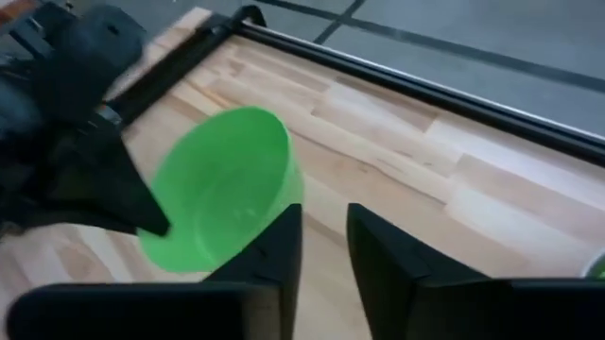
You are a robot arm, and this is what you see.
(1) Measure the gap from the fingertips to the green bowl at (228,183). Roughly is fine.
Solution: About 15 centimetres.
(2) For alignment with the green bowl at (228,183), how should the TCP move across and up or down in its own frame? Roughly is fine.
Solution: 7 centimetres to the left, 4 centimetres down.
